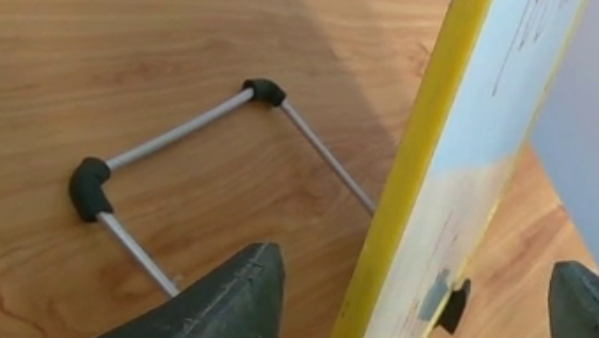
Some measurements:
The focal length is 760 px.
Give the depth of the spot at (258, 249) relative to the camera. Answer in centimetres. No need to be exact. Write numbers in words. fifteen centimetres
Which is nearer to the camera, would you say: the spot at (173, 143) or the spot at (265, 301)? the spot at (265, 301)
Check whether the spot at (569, 125) lies at a greater depth than the spot at (254, 58). yes
What's the camera's distance to the spot at (522, 249)? Answer in centimetres. No need to be exact. Write numbers in words. fifty-nine centimetres
What depth does the camera see the spot at (585, 139) at? Answer in centimetres. No need to be exact. Write numbers in words. seventy-seven centimetres
Please determine how far apart the spot at (173, 143) and the spot at (258, 249) are. Answer in centimetres. No need to be exact. Write numbers in words. twenty centimetres
